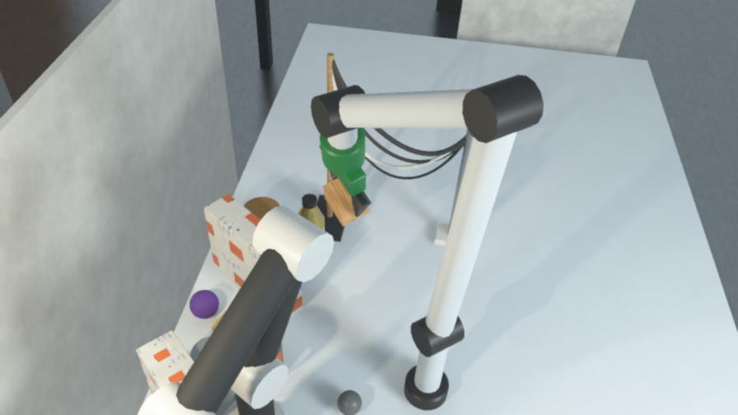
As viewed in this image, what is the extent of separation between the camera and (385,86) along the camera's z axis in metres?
1.873

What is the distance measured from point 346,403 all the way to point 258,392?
22.5 centimetres

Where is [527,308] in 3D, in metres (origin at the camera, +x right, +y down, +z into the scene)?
(0.322, 0.205, 1.312)

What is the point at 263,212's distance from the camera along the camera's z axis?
1.301 metres

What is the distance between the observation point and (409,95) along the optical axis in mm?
786

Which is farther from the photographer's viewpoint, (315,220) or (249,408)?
(315,220)

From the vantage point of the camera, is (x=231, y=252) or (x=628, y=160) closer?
(x=231, y=252)

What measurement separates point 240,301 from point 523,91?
435 millimetres

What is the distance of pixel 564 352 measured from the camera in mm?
1238

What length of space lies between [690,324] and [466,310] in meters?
0.452

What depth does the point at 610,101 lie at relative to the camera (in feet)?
6.136

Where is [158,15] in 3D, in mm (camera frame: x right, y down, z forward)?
(-559, -511, 1717)

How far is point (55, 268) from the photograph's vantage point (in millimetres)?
1374

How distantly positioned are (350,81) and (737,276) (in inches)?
68.44

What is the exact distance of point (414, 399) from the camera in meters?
1.123

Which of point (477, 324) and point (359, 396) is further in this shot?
point (477, 324)

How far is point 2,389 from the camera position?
124.3 centimetres

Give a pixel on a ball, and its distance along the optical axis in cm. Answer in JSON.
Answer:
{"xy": [349, 403], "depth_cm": 109.8}
